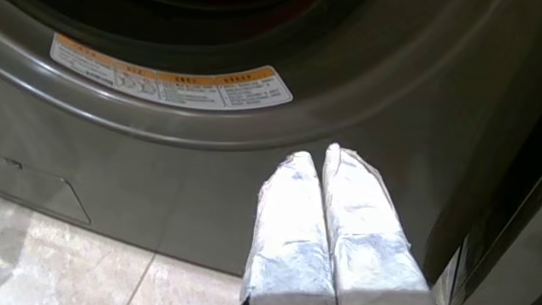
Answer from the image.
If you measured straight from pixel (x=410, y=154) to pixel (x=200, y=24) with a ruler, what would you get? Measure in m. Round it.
0.22 metres.
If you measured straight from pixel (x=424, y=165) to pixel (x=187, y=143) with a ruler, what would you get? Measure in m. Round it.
0.22 metres.
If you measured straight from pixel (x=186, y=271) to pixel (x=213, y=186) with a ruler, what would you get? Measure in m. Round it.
0.23 metres.
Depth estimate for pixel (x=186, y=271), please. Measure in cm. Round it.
76 centimetres.
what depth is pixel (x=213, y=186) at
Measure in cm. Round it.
58 centimetres.
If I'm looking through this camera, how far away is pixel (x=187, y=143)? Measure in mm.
526 millimetres.
